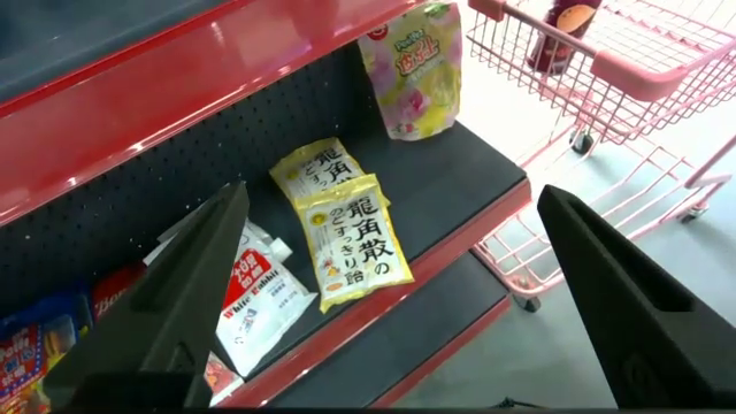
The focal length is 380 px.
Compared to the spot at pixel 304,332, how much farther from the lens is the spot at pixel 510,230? 22.0 in.
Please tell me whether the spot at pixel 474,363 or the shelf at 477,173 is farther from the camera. The spot at pixel 474,363.
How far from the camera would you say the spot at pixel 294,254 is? 22.4 in.
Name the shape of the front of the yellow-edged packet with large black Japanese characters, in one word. Rectangular
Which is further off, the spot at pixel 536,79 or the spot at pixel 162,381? The spot at pixel 536,79.
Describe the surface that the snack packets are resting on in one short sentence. The packets are on a black store shelf with a red front edge.
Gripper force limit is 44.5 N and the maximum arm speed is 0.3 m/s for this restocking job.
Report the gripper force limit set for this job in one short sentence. The gripper force limit is 44.5 N.
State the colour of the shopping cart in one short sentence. The shopping cart is pink.
